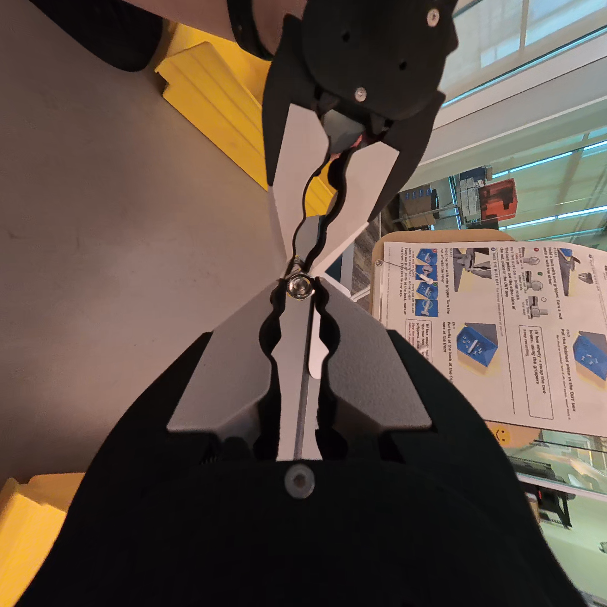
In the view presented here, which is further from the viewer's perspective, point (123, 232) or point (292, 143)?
point (123, 232)

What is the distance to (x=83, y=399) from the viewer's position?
222 millimetres

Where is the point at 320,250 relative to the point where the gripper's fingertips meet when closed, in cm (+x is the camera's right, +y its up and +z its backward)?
(1.2, 2.0, -0.7)

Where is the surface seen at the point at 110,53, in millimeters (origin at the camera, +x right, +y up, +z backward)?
(-189, 245, -250)

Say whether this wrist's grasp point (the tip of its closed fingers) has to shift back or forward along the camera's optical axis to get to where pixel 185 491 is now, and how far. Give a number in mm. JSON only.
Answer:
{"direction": "back", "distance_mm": 104}

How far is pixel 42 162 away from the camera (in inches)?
8.30

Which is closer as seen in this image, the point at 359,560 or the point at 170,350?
the point at 359,560

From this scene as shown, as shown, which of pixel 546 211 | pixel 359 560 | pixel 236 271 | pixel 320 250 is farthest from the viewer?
pixel 546 211

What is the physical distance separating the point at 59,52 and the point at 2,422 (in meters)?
0.310

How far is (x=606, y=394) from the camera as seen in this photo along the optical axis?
34.6 cm

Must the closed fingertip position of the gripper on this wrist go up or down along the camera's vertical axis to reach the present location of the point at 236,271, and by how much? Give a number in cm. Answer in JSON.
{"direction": "up", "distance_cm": 3.4}

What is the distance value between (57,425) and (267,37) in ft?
1.089

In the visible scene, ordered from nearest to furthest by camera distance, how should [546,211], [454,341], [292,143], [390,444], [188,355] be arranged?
[390,444] < [188,355] < [292,143] < [454,341] < [546,211]

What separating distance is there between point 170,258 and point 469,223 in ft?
14.283

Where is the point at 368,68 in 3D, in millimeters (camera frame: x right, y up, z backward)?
(31, 113, -123)

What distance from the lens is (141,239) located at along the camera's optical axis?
26.9 cm

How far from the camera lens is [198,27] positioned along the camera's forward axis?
0.628ft

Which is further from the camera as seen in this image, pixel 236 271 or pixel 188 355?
pixel 236 271

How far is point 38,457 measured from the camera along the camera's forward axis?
19.7 cm

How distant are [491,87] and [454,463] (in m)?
3.740

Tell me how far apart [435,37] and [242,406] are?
0.180 m

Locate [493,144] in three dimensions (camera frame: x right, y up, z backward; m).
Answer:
(2.095, 1.747, -2.800)

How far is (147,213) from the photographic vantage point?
0.276 meters

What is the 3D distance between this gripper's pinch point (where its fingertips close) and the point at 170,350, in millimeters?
208

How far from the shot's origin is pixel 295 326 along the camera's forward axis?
0.472m

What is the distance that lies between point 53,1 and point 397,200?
4327mm

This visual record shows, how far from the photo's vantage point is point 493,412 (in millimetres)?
358
